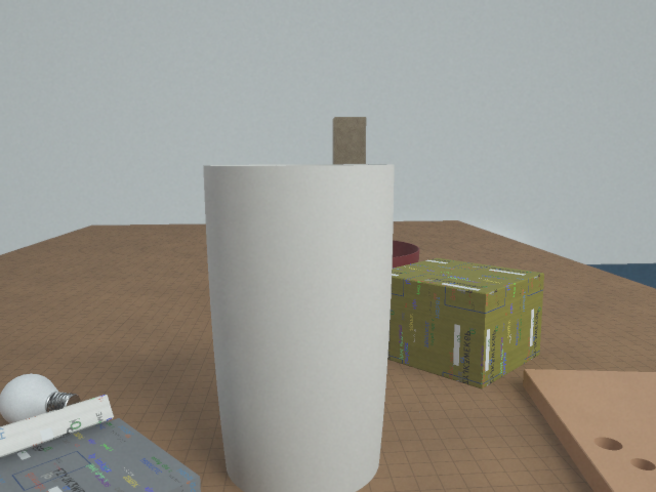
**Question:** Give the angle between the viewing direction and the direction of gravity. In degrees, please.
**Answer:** Approx. 81°

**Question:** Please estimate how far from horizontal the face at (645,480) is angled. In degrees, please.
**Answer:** Approx. 0°

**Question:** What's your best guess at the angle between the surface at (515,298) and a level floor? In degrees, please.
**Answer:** Approx. 90°

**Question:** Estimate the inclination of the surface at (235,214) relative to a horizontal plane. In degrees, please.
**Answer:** Approx. 90°

